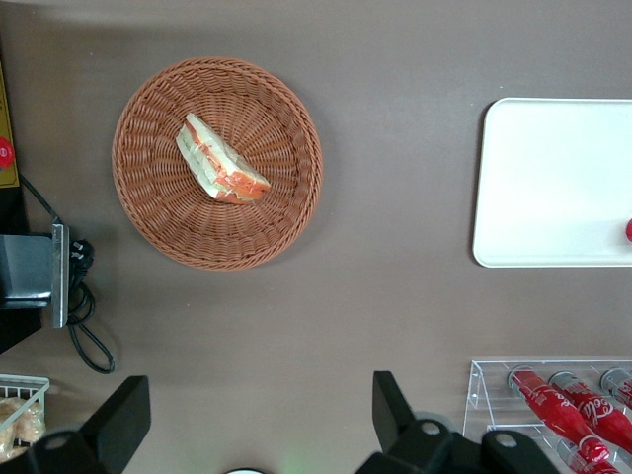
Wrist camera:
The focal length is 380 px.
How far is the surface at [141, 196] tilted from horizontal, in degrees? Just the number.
57
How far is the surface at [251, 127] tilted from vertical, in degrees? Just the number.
87
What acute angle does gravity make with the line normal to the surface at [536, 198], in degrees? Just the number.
0
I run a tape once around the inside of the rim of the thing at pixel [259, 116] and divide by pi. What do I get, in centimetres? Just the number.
27
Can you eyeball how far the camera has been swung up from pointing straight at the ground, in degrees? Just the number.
11
